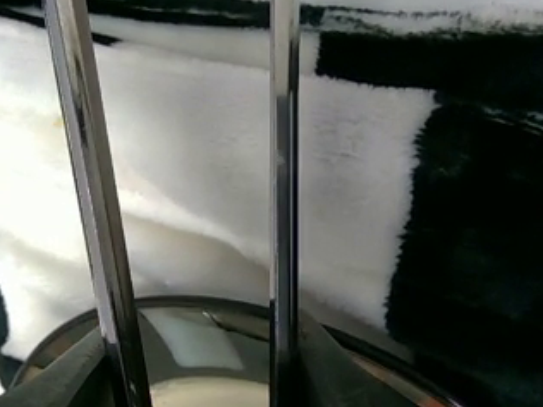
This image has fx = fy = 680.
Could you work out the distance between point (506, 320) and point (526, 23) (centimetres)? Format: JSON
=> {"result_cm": 6.4}
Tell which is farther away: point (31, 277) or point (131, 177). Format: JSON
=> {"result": "point (31, 277)"}
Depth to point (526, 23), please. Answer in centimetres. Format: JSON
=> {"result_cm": 15.0}
